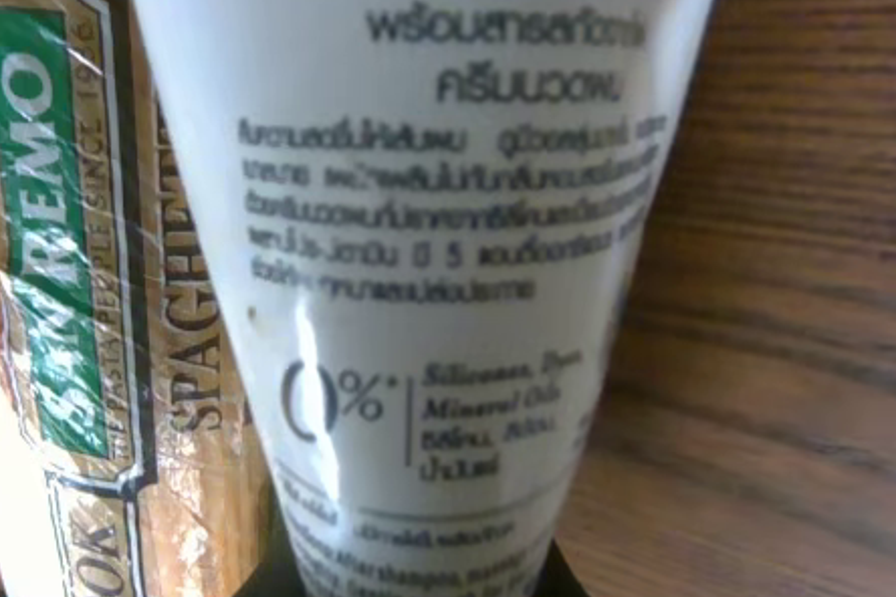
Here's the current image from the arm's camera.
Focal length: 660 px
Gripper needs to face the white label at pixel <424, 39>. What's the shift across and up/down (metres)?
right: 0.001 m; up: 0.066 m

